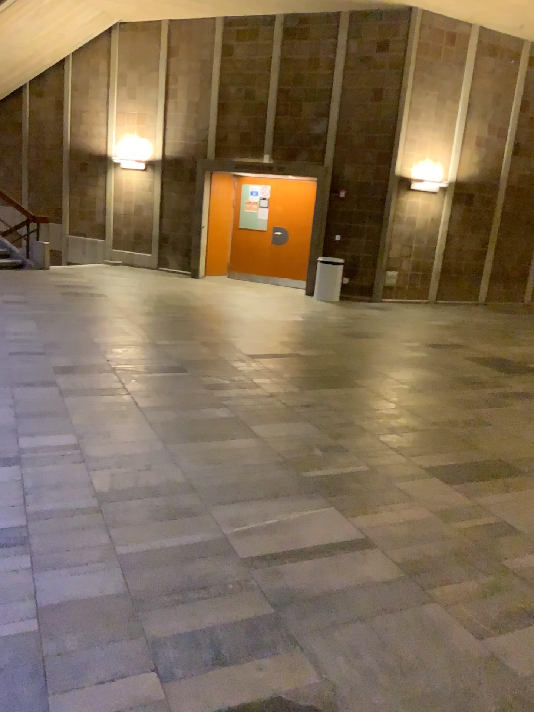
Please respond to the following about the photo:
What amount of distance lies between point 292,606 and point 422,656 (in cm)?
46

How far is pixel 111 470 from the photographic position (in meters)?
2.98

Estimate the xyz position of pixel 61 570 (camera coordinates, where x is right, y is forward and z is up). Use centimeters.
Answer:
(-74, 214, -81)

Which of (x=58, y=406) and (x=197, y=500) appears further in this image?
(x=58, y=406)

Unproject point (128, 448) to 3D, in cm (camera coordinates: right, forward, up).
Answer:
(-77, 328, -55)

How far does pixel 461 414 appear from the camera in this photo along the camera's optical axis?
4355 mm

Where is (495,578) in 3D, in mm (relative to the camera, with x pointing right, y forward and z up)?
(916, 2354, -920)

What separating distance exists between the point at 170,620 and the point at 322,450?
5.67 feet

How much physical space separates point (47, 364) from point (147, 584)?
9.84 feet

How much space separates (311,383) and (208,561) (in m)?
2.62

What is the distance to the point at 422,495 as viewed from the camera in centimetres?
303

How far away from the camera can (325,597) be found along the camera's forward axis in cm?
213

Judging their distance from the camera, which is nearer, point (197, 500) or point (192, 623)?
point (192, 623)

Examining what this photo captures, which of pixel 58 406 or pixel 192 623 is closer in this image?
pixel 192 623

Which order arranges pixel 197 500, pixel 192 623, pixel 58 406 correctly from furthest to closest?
pixel 58 406 > pixel 197 500 > pixel 192 623

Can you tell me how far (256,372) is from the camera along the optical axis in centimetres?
496

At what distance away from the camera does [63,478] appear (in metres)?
2.85

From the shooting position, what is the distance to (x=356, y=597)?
2.15 meters

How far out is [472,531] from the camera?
8.87ft

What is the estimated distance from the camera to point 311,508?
2783 millimetres

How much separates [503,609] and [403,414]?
214 cm

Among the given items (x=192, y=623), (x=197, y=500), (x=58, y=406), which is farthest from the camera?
(x=58, y=406)

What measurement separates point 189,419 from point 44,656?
2139mm
